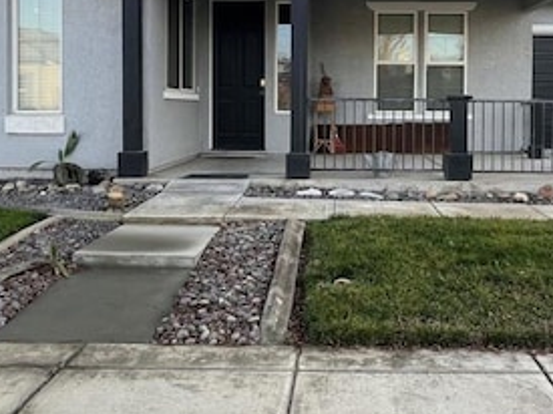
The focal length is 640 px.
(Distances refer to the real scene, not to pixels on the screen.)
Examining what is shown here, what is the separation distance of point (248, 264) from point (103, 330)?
53.2 inches

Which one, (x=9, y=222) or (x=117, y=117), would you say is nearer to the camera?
(x=9, y=222)

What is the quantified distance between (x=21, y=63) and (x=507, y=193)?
6.75 metres

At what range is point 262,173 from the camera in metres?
9.19

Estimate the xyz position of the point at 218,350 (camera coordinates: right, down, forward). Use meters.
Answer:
(-0.34, 0.85, 4.13)

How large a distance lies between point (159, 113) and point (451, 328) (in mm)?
6276

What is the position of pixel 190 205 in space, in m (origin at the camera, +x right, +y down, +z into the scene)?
(-0.92, -0.04, 7.24)

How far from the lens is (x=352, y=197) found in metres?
7.75

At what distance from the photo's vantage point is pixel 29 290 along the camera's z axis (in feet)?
17.1

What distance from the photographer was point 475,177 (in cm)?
887

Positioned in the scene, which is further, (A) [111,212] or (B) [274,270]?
(A) [111,212]

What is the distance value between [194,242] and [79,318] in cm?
154

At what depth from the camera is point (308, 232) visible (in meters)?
6.16

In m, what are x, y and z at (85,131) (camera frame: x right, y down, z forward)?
(-2.59, -1.07, 9.06)

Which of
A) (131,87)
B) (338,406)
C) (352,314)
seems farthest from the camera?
(131,87)

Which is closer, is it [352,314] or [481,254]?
[352,314]

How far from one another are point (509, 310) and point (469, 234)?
1487 millimetres

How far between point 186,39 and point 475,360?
8.14m

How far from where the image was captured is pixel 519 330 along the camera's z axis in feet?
13.5

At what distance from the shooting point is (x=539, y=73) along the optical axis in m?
13.6

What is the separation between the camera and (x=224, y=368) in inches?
153

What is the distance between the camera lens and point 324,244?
5680 millimetres

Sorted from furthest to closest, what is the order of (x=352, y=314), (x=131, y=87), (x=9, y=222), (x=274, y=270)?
(x=131, y=87), (x=9, y=222), (x=274, y=270), (x=352, y=314)
